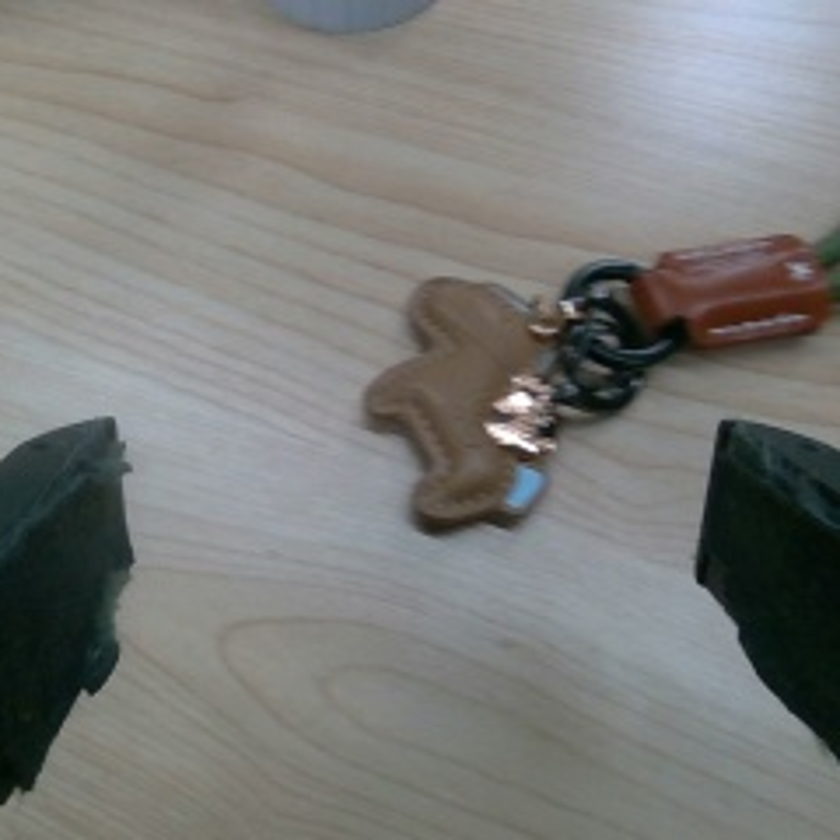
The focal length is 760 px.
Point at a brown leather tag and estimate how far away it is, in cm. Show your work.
Location: (747, 292)
Edge pixels: (637, 308), (824, 278)
Size in the image = √((824 − 637)² + (308 − 278)²) = 189 px
Real size ≈ 4.0 cm
Depth = focal length × real size / size in the image = 760 × 4.0 / 189 = 16.1 cm
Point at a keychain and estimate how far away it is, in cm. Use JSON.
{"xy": [526, 362], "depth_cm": 16.4}
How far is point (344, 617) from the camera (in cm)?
14.8
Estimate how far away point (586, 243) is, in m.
0.183
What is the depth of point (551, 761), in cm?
13.7
